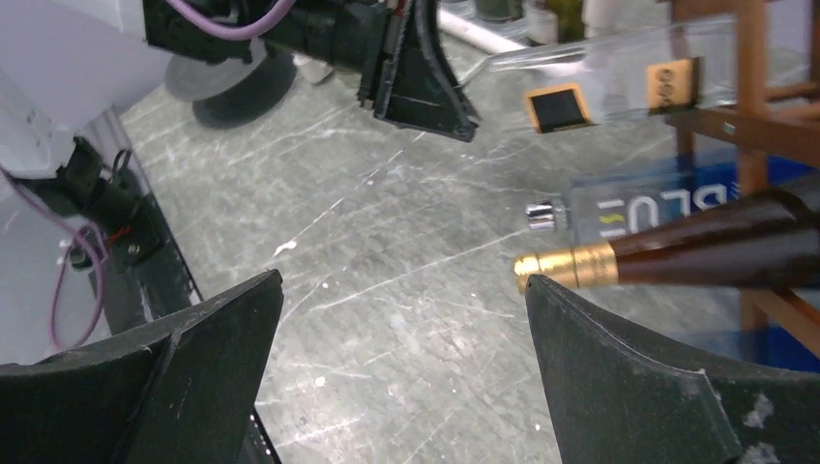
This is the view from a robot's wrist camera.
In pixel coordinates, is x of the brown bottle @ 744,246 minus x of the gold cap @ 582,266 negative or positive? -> positive
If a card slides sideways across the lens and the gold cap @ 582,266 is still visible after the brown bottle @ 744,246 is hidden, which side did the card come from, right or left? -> right
